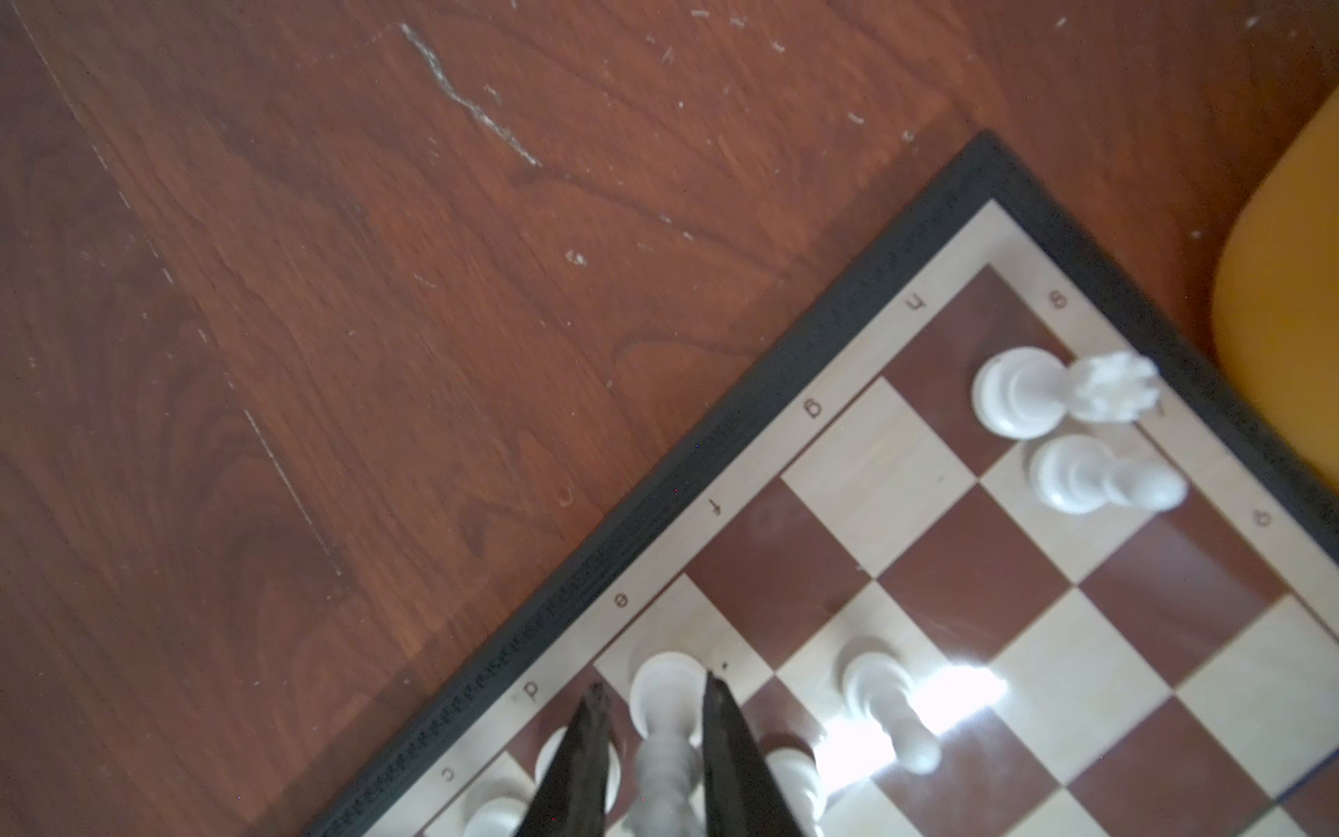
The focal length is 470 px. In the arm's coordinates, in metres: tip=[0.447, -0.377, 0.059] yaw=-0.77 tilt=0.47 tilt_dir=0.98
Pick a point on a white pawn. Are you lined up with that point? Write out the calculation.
White pawn: at (881, 689)
Where the gripper would land: (661, 661)
Gap right in the picture ≈ 0.050 m
Gap up in the picture ≈ -0.003 m
Picture right, in the arm's axes = (cos(yaw), sin(yaw)) = (cos(-0.77), sin(-0.77)) = (0.718, -0.696)
Picture up, in the arm's axes = (-sin(yaw), cos(yaw)) = (0.696, 0.718)
Move = gap right × picture right + gap up × picture up = 0.050 × (0.718, -0.696) + (-0.003) × (0.696, 0.718) = (0.034, -0.037) m
Goal = tip + move = (0.447, -0.377) + (0.034, -0.037) = (0.481, -0.414) m
Distance to move = √(0.034² + (-0.037)²) = 0.050 m
Lined up (within 0.02 m)? 0.050 ≥ 0.02, so no
